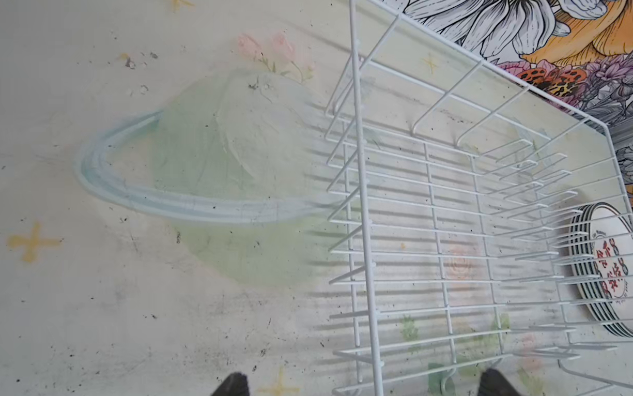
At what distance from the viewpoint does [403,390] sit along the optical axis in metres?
0.320

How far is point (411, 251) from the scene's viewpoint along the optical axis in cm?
37.1

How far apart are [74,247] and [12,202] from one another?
0.137 ft

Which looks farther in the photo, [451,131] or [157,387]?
[451,131]

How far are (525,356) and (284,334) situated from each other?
0.317 metres

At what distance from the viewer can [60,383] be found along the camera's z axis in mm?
227

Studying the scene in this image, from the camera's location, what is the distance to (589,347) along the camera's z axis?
0.439 metres

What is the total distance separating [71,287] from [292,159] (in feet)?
0.598

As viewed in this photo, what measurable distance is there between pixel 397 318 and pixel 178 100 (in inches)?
10.67

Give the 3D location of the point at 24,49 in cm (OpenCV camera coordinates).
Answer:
(-19.7, -9.5, 27.0)

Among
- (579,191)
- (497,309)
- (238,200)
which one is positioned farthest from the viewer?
(579,191)

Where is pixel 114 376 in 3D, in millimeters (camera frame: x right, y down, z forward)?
(-123, 104, 238)

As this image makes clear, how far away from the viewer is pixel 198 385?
0.255 metres

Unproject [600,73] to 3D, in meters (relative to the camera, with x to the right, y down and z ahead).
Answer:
(0.541, -0.222, 0.590)

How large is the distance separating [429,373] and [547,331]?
8.75 inches

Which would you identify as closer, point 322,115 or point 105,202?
point 105,202

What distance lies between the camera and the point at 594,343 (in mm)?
475

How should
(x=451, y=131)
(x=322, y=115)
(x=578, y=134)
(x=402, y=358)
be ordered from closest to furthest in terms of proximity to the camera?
1. (x=402, y=358)
2. (x=322, y=115)
3. (x=451, y=131)
4. (x=578, y=134)

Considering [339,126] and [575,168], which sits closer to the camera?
[339,126]

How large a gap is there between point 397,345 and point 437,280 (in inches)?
2.92

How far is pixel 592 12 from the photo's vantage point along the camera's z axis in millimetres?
475

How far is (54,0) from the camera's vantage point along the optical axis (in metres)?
0.287

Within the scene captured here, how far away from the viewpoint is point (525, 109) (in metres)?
0.581
